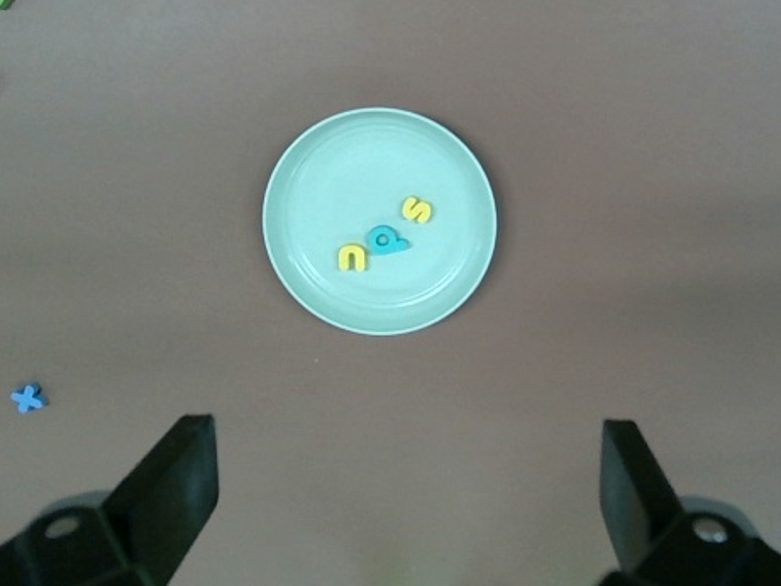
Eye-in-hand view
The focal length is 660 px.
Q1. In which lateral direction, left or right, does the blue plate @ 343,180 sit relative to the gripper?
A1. Left.

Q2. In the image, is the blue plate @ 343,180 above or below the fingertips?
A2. Above.

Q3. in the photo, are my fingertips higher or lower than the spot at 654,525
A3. Higher.

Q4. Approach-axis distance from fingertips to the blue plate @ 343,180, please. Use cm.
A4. 41.4 centimetres.

